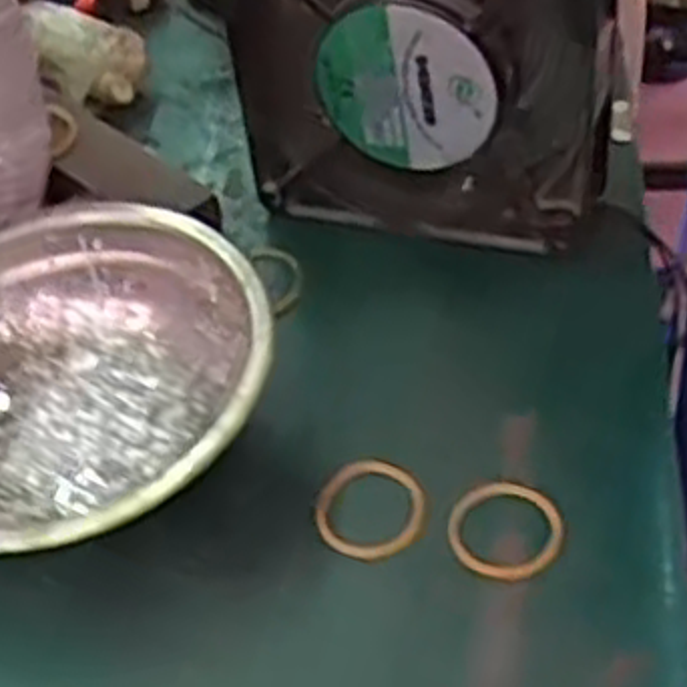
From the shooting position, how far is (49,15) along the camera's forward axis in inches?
21.27

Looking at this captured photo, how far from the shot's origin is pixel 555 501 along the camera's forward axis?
36.9 centimetres

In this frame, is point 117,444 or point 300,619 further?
point 117,444

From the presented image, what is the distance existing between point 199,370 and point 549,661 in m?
0.147

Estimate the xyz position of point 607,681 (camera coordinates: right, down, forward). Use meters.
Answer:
(0.067, 0.086, 0.319)

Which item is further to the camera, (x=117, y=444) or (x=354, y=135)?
(x=354, y=135)

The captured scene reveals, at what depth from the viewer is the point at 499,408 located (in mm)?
395

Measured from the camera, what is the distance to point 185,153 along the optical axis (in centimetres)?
51.8

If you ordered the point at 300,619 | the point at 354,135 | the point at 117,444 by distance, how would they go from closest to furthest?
1. the point at 300,619
2. the point at 117,444
3. the point at 354,135

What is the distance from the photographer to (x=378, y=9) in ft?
1.297

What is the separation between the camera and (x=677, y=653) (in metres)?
0.321

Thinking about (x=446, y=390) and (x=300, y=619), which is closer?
(x=300, y=619)

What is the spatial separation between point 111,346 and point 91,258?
29 millimetres

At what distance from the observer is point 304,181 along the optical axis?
46.3 cm

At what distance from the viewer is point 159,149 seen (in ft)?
1.686

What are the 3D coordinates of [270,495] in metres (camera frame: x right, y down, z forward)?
(-0.022, 0.046, 0.383)

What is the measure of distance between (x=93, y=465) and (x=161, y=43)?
0.811ft

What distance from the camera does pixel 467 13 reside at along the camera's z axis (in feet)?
1.286

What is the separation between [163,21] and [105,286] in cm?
20.5

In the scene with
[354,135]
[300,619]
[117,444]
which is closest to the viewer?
[300,619]

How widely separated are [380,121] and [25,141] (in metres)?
0.125

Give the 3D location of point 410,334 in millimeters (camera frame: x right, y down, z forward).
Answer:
(23, -3, 429)

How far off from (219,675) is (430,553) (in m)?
0.067
